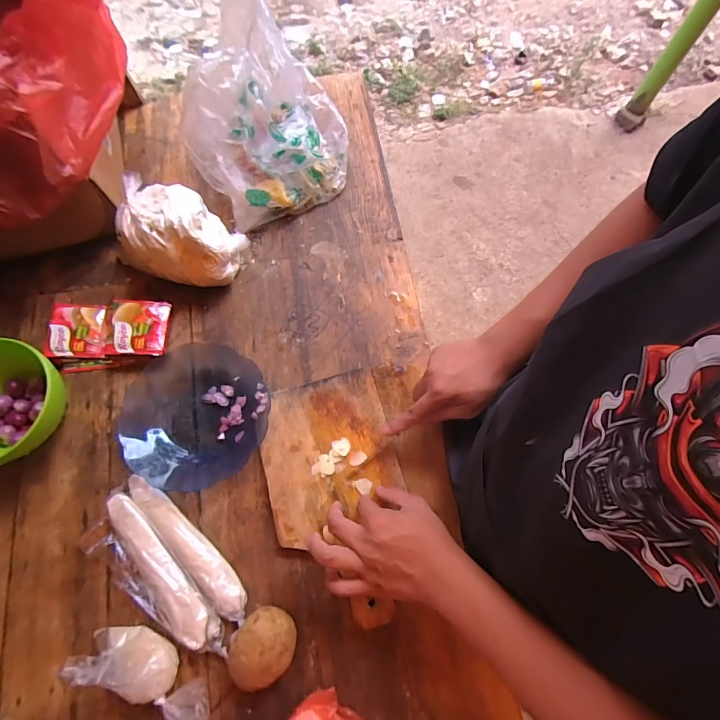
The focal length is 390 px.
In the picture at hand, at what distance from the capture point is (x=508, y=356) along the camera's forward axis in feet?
1.395

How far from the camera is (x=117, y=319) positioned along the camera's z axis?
1.765 ft

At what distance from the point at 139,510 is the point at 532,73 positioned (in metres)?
2.231

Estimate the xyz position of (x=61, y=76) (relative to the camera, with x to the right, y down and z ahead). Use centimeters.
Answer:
(-32.2, -30.7, 44.4)

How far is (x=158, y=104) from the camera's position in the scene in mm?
691

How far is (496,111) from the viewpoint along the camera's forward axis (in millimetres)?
1717

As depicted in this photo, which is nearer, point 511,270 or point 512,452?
point 512,452

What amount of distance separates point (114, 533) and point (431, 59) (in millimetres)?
2180

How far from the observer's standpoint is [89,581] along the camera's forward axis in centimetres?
47.0

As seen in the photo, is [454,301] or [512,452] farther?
[454,301]

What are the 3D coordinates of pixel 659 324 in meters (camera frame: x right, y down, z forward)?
(0.160, -0.019, 0.202)

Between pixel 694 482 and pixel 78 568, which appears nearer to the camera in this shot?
pixel 694 482

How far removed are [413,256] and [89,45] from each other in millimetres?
1126

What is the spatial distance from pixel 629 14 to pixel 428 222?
1.522 meters

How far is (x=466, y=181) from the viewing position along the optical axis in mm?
1585

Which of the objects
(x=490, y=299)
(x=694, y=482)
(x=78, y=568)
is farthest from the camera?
(x=490, y=299)

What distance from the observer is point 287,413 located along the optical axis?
1.690 ft

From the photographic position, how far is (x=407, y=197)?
5.112ft

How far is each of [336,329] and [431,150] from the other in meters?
1.392

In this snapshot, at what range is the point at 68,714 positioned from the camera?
0.427 meters

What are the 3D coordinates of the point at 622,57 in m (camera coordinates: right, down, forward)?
(1.212, -1.389, 1.772)

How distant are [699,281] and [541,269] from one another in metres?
1.387

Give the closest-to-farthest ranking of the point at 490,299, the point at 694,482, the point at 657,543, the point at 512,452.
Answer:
the point at 694,482 < the point at 657,543 < the point at 512,452 < the point at 490,299
